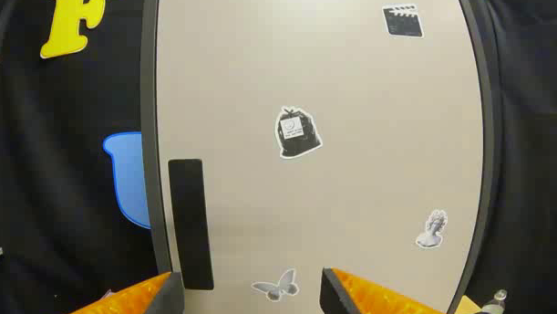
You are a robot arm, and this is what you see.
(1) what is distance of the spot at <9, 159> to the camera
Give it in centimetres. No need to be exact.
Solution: 62
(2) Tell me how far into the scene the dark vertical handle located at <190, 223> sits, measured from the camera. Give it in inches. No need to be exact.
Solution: 10
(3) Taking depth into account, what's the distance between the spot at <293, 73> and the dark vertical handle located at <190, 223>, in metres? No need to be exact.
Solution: 0.18
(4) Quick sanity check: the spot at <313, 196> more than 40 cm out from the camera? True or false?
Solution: false
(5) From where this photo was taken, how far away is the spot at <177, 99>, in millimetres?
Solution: 255
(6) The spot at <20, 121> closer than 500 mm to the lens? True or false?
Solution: false
